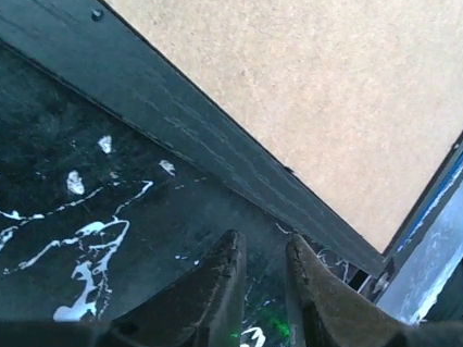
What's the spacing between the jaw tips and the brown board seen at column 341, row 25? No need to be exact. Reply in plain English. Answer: 7 centimetres away.
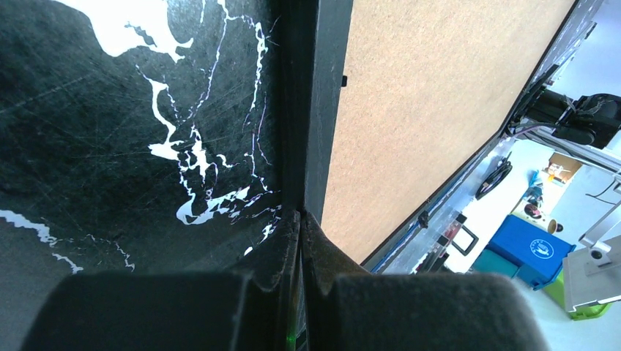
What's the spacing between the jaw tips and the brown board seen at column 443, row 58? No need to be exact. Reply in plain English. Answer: 13 centimetres away.
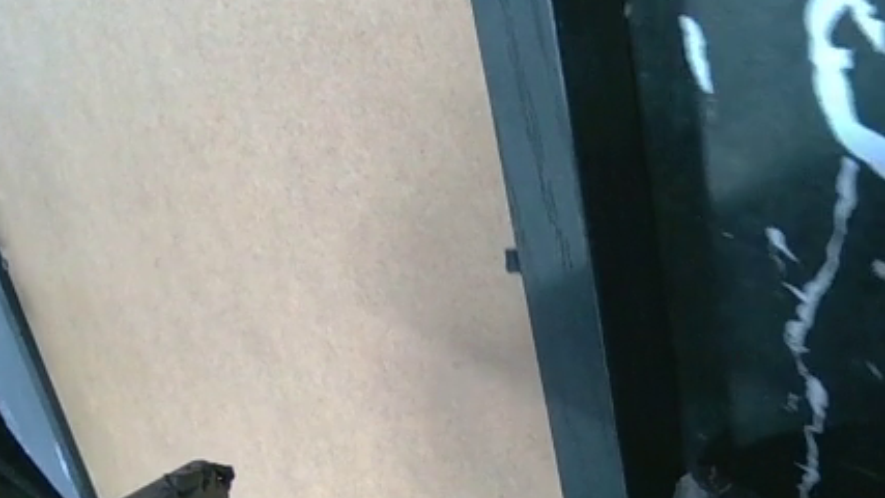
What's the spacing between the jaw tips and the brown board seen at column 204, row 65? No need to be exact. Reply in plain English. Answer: 12 centimetres away.
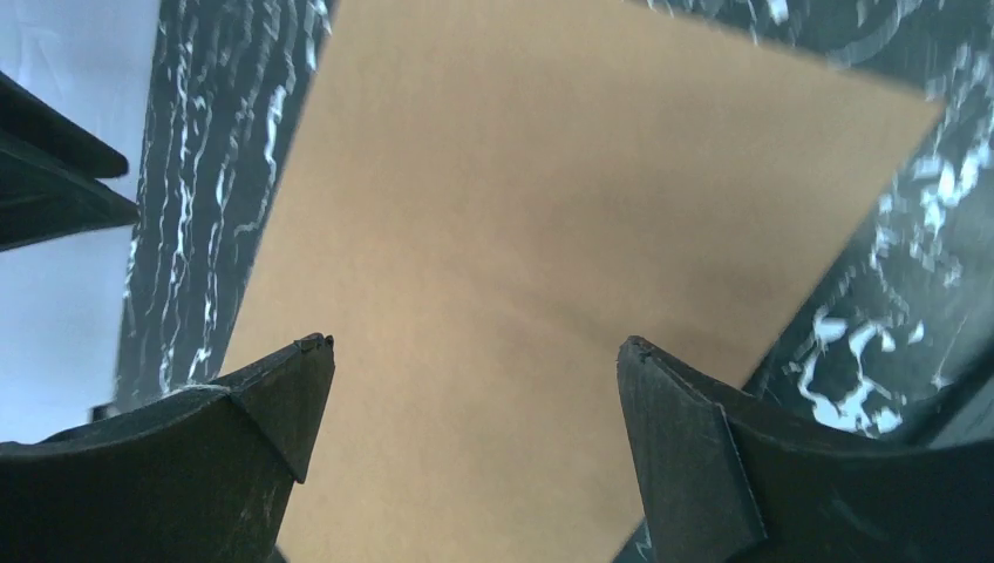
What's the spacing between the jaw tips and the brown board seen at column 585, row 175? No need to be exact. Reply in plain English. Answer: 11 centimetres away.
